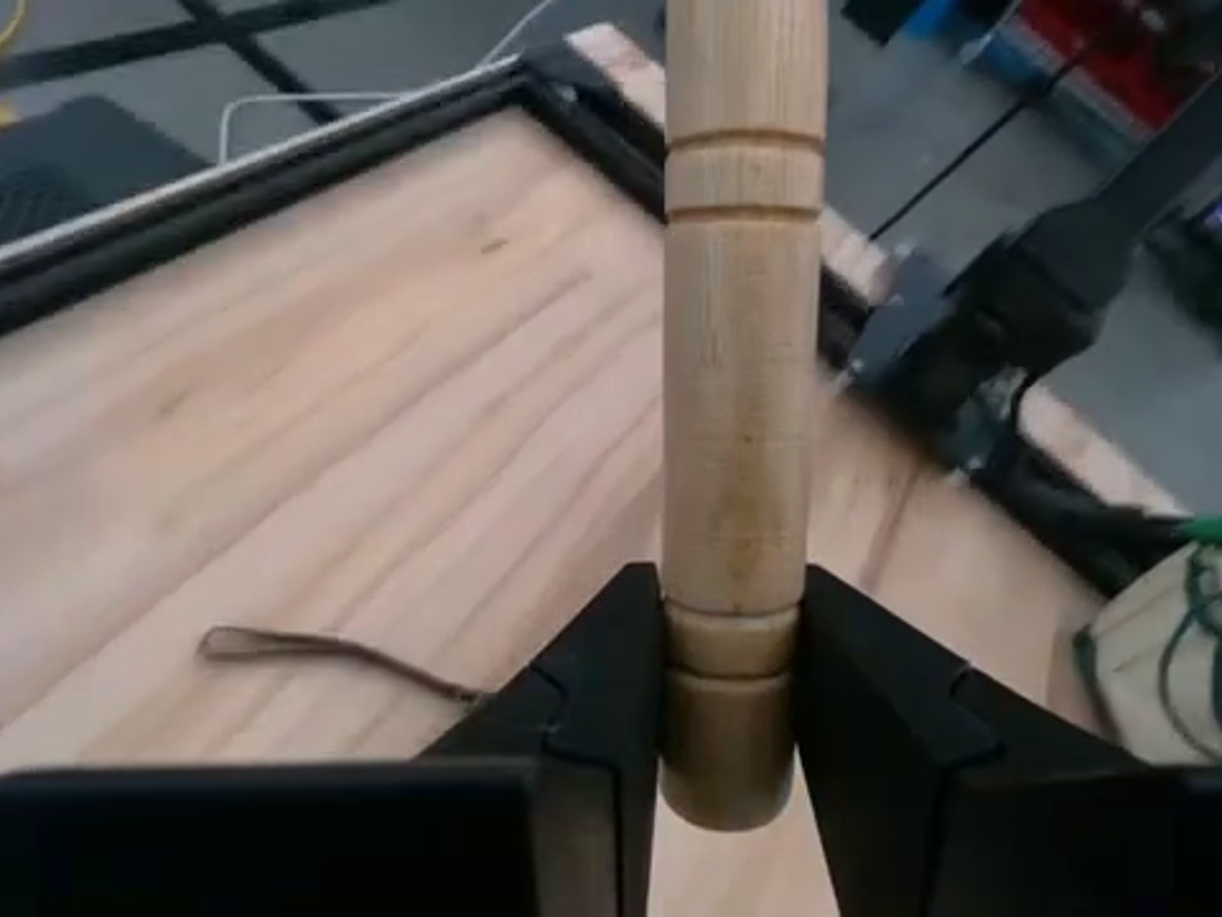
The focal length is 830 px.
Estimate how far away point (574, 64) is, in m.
0.62
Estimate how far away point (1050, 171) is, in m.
3.61
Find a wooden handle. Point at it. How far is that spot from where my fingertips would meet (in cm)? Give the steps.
Where the fingertips would meet: at (727, 610), depth ≈ 11.0 cm
Wooden handle: at (742, 42), depth ≈ 7.9 cm
Forward = object depth - fingertip depth = 7.9 - 11.0 = -3.1 cm
Right of the fingertips ≈ -0.1 cm
Down from the fingertips ≈ -6.0 cm
Total distance = √(forward² + right² + down²) = √((-3.1)² + (-0.1)² + (-6.0)²) = 6.8 cm
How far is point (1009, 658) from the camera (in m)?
0.52
